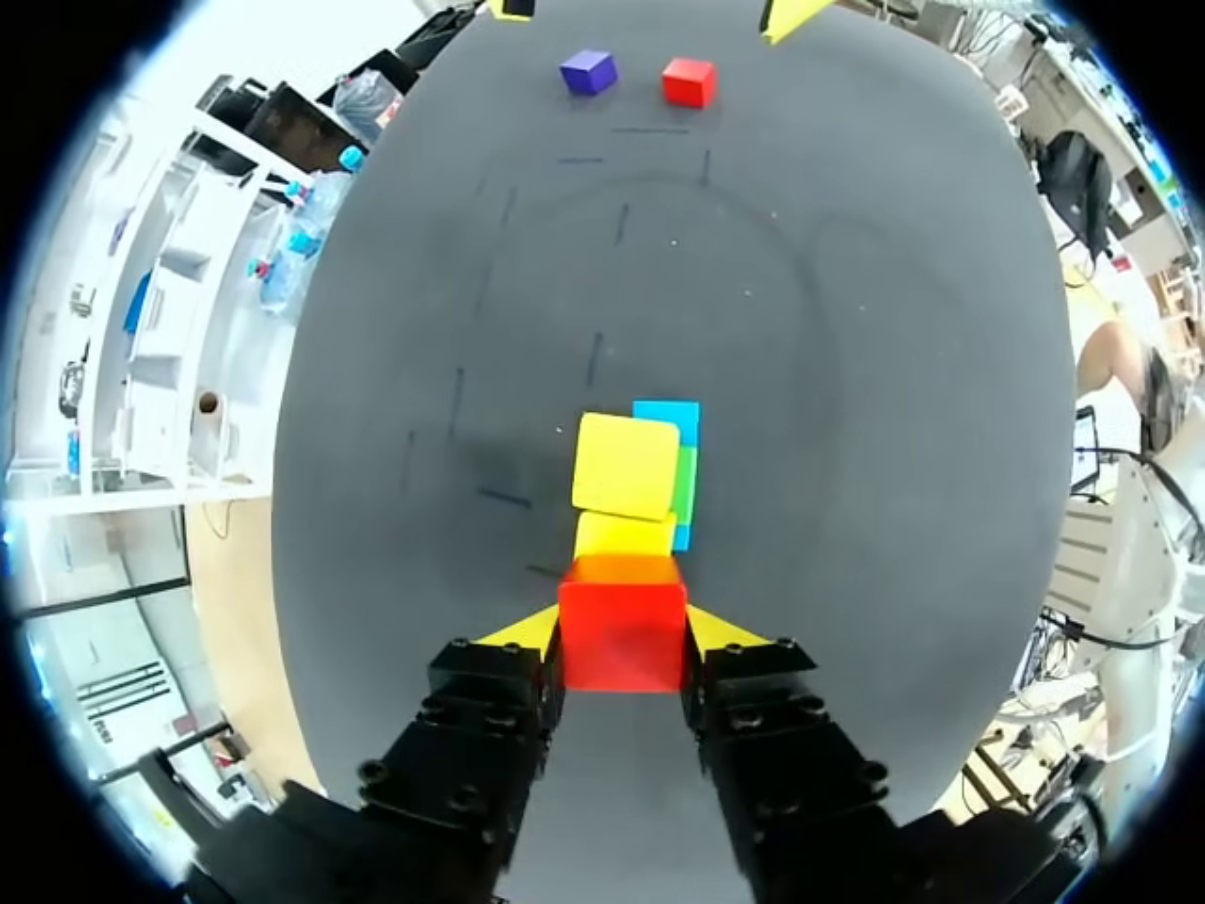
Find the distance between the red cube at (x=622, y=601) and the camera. Roughly 9.5 cm
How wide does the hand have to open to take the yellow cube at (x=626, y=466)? Roughly 3.2 cm
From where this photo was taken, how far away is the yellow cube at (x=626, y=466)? Roughly 12.4 cm
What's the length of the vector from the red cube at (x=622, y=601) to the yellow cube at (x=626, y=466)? Roughly 4.5 cm
